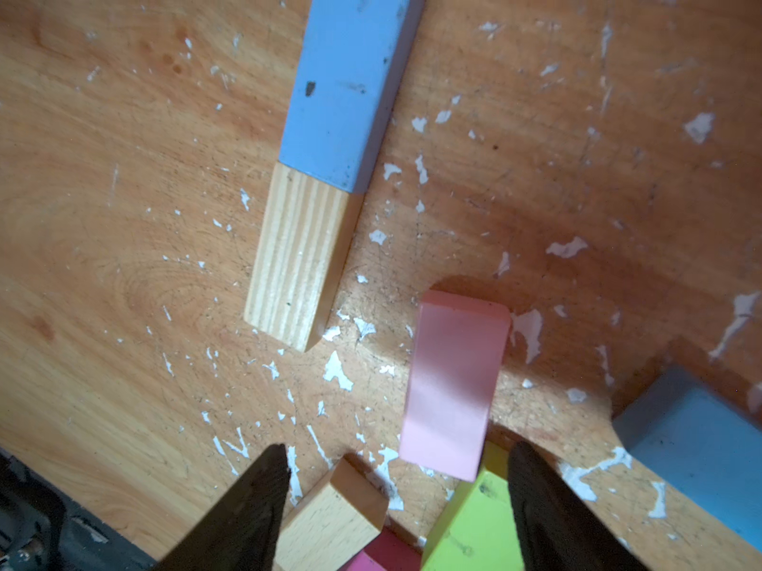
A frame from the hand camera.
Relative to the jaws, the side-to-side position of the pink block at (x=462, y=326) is 2 centimeters to the right.
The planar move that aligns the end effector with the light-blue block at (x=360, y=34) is 1 centimeter to the left and 11 centimeters up.
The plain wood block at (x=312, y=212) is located 8 centimeters from the end effector's fingertips.
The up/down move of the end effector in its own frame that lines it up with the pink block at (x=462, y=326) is 3 centimeters up.
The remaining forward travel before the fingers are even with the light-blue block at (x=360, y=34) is 5 centimeters.
